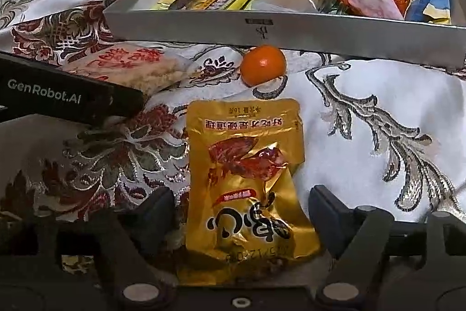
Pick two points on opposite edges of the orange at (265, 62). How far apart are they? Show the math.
Actual size ≈ 3.3 cm
Opposite edges: (240, 72), (284, 55)
Size in pixels = √((284 - 240)² + (72 - 55)²) = 47 px
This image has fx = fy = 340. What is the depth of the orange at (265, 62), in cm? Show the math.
Distance from the camera = focal length · actual size / size in pixels = 340 · 3.3 / 47 = 23.9 cm
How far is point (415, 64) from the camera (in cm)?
23.5
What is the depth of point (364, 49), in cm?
24.8
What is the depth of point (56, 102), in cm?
13.1
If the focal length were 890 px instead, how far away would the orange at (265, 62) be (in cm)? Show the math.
Distance from the camera = focal length · actual size / size in pixels = 890 · 3.3 / 47 = 62.5 cm
